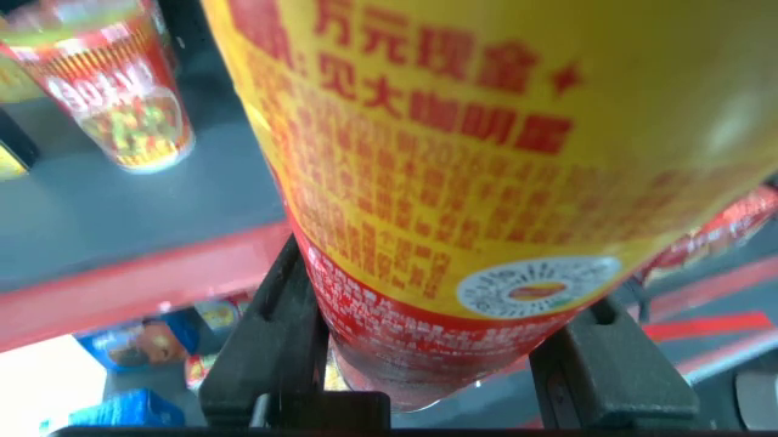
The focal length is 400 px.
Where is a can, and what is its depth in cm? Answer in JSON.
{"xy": [95, 61], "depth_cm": 24.2}
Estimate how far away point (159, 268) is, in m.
0.272
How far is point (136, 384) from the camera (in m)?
0.602
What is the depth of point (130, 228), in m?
0.276
